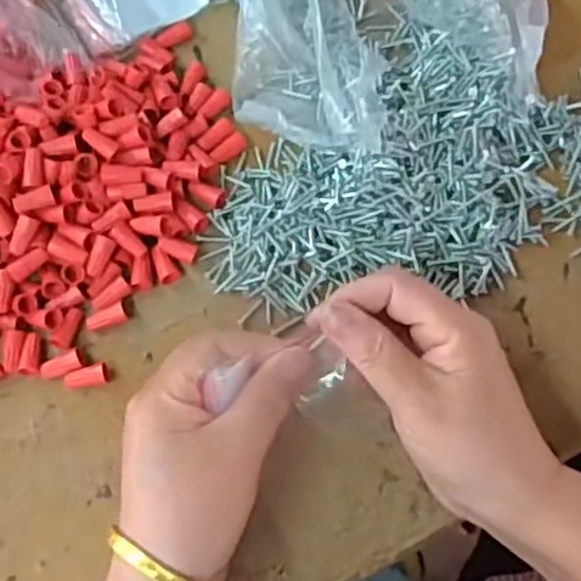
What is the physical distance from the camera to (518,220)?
0.423 m

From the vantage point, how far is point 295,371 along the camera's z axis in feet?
1.122

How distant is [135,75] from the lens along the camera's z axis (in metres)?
0.441

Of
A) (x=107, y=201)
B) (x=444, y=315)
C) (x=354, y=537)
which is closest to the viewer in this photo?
(x=444, y=315)

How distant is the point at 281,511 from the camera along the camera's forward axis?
37.9 cm

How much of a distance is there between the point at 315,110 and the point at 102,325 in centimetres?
17.6

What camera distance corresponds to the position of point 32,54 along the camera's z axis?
435 millimetres

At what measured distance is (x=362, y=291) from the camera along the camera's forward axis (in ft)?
1.127

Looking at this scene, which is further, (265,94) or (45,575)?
(265,94)

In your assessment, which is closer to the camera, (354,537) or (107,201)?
(354,537)

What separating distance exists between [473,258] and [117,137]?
0.688 ft

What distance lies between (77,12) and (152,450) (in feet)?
0.949

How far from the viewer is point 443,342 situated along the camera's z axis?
0.338 m

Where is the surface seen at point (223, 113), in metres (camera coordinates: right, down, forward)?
(-0.042, -0.109, 0.453)

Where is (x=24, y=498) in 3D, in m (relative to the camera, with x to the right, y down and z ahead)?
(-0.134, 0.103, 0.380)

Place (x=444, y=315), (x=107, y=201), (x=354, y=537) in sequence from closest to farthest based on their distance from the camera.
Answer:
(x=444, y=315) < (x=354, y=537) < (x=107, y=201)

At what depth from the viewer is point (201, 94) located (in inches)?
17.82

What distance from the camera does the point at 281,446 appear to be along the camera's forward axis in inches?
15.16

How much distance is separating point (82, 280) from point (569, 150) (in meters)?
0.286

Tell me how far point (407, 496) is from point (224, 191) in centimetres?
19.1

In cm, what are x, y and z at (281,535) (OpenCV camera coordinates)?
(-0.5, 11.7, 37.7)

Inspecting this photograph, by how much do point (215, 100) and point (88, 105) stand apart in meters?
0.079

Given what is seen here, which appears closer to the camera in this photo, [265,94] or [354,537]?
[354,537]
